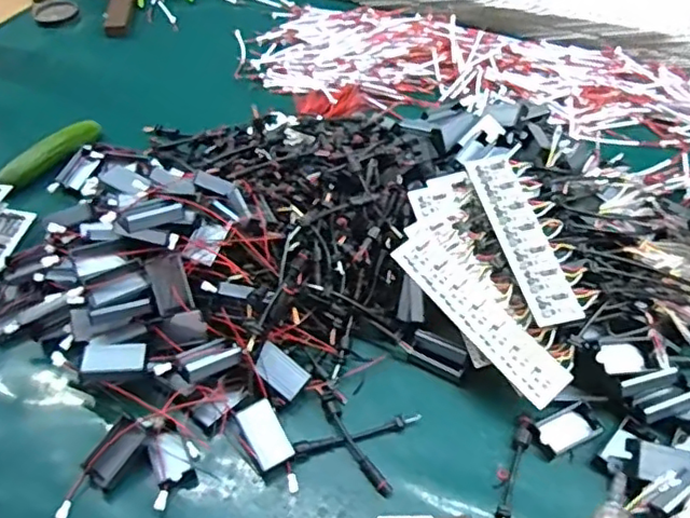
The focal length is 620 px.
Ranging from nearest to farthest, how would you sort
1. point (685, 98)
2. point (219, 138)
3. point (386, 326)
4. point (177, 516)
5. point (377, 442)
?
point (177, 516) < point (377, 442) < point (386, 326) < point (219, 138) < point (685, 98)

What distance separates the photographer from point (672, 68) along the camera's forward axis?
2.804 feet

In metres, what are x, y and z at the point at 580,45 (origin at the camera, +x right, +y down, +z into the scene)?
(0.337, -0.305, 0.894)

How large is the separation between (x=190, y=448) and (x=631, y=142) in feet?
2.100

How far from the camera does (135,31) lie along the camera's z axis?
94.1 centimetres

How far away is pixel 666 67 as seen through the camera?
853mm

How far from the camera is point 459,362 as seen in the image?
0.548 meters

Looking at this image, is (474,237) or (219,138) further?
(219,138)

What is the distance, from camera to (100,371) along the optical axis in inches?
19.64

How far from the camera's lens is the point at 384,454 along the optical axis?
0.505m

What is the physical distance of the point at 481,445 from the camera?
517 mm

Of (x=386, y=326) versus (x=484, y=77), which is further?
(x=484, y=77)

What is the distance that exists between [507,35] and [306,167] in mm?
451

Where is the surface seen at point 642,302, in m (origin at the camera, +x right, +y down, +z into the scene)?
(0.263, 0.039, 0.556)

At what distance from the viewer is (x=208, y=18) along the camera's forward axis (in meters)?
0.970

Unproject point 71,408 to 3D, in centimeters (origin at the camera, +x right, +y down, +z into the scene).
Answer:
(-23.7, 13.0, 52.9)

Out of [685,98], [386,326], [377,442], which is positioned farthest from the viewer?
[685,98]

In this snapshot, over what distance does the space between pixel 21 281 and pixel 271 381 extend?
0.278 meters

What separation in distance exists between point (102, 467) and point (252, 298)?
0.579 feet

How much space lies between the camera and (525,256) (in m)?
0.542

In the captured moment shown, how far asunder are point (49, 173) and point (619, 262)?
0.619 meters

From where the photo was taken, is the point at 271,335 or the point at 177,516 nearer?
the point at 177,516

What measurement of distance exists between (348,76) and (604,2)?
1.332 ft
